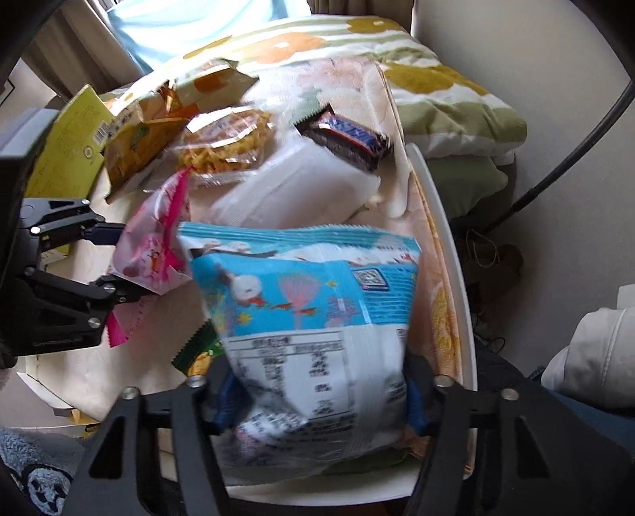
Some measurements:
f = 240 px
1. How much distance separates the camera from the blue snack bag at <313, 317>? No need to be exact.
79 millimetres
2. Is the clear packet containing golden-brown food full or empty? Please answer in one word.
Full
3. As seen in the photo, which lies farther from the camera: the spot at pixel <159, 395> or the spot at pixel <150, 389>?
The spot at pixel <150, 389>
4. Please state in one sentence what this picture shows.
The picture shows a black robotic gripper at a blue and white snack bag above a light-coloured surface holding several other packaged items.
5. In this image, is the spot at pixel <317, 304> over 200 millimetres away from the camera? Return a boolean.
False
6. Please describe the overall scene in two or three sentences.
Black gripper jaws are positioned around a blue and white packet in the foreground, with a pink packet, a clear packet of golden food, a dark wrapper and a yellow-green box lying on a pale surface behind it. Beyond that surface is bedding with a green, white and orange pattern. A curtain and a plain pale wall are visible in the background.
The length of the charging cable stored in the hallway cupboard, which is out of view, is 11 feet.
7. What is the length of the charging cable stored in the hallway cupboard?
11 feet
